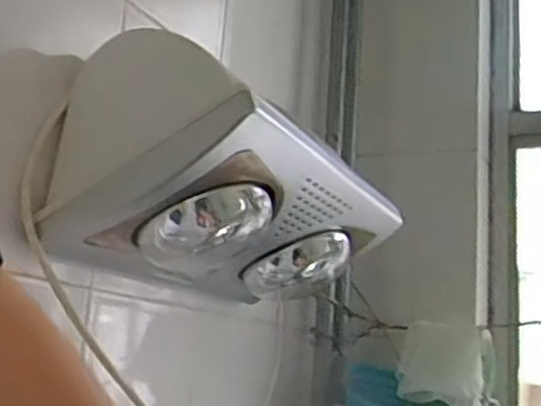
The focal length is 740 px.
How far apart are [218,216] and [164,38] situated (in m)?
0.171

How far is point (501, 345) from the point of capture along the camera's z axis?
1.104m

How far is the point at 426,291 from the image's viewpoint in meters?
1.298

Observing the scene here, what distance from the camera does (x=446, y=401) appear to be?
3.310ft

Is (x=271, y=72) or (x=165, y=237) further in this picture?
(x=271, y=72)

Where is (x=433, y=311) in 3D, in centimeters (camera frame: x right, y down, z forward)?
(28.7, 19.0, 131.3)

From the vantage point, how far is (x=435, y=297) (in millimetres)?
1282

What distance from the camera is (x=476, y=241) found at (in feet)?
4.230

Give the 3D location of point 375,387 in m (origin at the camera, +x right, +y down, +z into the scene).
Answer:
(0.149, 0.264, 1.067)

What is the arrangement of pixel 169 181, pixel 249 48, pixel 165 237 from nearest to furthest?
pixel 169 181 < pixel 165 237 < pixel 249 48

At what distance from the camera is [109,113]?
2.096 ft

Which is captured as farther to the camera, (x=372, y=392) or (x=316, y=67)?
(x=316, y=67)

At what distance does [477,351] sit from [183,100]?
64.7cm

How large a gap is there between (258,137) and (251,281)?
29.1cm

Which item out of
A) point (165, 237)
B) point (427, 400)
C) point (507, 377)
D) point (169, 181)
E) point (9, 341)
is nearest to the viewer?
point (9, 341)

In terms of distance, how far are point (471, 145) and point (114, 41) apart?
743 millimetres

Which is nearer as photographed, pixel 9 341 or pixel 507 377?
pixel 9 341

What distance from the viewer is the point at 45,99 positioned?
664 millimetres

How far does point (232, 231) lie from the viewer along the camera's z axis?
2.226 feet

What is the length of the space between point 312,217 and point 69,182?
0.794 feet

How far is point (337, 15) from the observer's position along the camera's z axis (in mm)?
1220

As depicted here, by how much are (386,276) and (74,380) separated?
1.188 meters

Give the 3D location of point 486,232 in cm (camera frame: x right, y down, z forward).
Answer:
(37.3, 5.1, 129.4)
